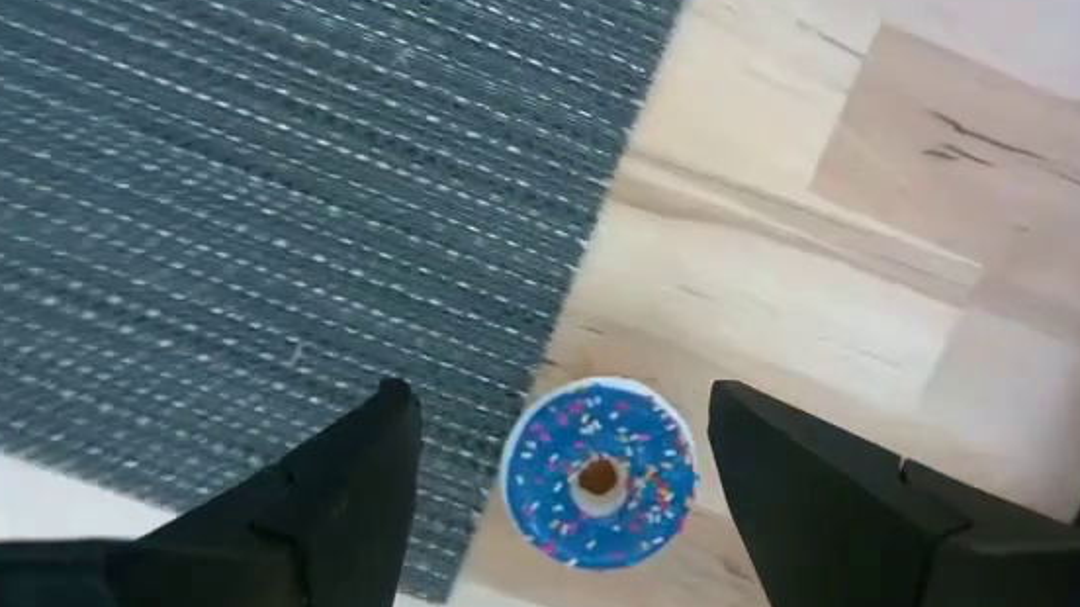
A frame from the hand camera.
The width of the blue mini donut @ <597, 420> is 5cm.
